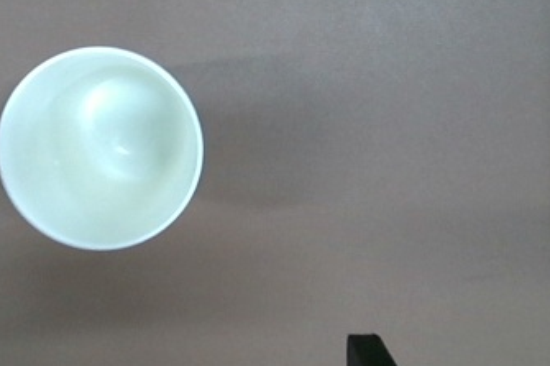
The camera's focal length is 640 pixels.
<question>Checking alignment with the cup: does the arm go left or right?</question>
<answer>Left.</answer>
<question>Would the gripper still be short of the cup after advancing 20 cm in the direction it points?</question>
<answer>No.</answer>
